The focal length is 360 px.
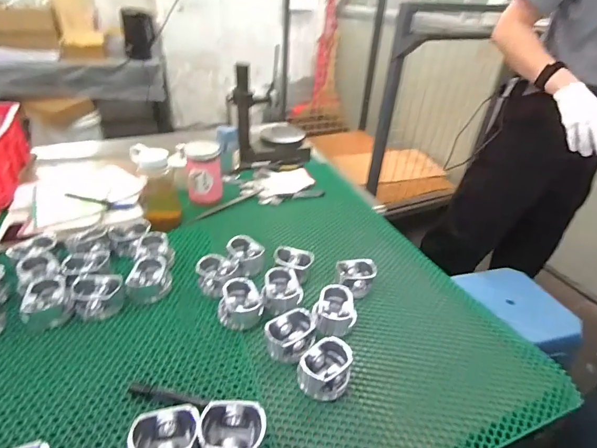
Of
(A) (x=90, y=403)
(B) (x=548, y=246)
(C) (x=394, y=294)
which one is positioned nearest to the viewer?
(A) (x=90, y=403)

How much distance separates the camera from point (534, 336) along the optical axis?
38.39 inches

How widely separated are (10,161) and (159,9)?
1639 mm

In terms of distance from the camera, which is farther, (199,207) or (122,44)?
(122,44)

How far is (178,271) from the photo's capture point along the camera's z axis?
2.350 feet

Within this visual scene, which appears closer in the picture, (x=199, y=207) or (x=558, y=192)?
(x=199, y=207)

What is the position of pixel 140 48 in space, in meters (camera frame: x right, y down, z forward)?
(-0.904, -1.006, 2.079)

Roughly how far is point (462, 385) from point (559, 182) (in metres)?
0.840

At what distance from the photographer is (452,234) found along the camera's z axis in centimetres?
123.4

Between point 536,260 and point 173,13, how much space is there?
229.2cm

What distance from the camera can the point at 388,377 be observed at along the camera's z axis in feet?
1.843

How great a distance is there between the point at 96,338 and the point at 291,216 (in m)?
0.514

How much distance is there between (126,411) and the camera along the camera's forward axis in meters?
0.483

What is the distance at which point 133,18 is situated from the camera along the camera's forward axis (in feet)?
6.374

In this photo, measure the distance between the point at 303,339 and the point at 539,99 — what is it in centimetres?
93.3

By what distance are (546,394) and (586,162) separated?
0.810 meters

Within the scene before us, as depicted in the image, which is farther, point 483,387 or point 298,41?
point 298,41

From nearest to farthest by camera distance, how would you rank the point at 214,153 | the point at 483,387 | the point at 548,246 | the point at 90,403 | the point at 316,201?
the point at 90,403
the point at 483,387
the point at 214,153
the point at 316,201
the point at 548,246

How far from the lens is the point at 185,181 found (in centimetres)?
96.3

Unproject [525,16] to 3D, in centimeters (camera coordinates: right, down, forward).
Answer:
(54.5, -49.8, 85.9)

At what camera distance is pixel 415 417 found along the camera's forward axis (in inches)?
19.88

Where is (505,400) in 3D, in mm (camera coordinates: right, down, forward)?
(306, 261, 528)

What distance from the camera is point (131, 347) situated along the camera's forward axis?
22.31 inches
